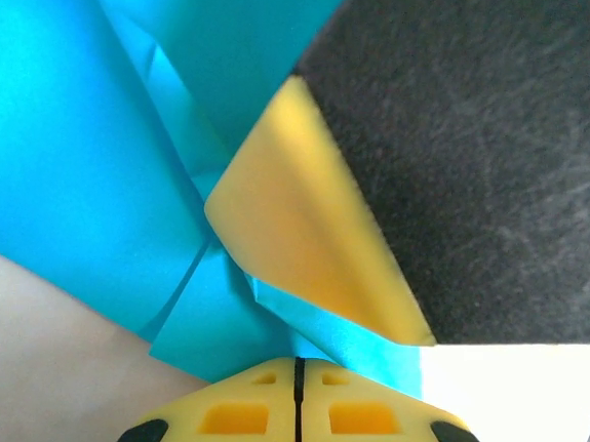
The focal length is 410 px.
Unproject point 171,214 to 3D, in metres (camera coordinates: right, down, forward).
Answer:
(-0.023, -0.001, 0.075)

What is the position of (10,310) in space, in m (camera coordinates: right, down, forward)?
(-0.045, 0.014, 0.063)

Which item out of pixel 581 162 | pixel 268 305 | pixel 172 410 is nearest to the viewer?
pixel 581 162

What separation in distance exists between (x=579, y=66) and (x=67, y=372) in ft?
0.268

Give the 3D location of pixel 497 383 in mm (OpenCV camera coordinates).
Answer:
(75, 60, 147)

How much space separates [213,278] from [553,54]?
66 mm

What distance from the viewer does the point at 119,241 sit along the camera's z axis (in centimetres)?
7.1

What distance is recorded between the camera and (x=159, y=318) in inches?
2.99

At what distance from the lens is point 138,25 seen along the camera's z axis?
2.71 inches

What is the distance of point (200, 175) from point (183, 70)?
0.019 meters

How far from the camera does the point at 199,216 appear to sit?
7.8cm

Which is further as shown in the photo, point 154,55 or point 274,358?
point 274,358

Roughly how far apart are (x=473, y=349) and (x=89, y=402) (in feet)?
0.390

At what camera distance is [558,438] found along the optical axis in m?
0.182

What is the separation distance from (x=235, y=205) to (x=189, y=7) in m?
0.040

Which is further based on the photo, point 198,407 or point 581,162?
point 198,407

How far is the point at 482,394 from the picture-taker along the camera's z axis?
14.3cm

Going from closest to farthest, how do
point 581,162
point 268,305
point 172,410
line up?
point 581,162 → point 172,410 → point 268,305

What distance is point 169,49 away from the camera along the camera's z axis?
0.236 ft

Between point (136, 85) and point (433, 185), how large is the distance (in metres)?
0.054

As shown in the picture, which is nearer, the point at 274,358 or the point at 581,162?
the point at 581,162

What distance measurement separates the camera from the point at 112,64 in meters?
0.067

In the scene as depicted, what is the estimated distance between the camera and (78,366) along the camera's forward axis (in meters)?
0.069
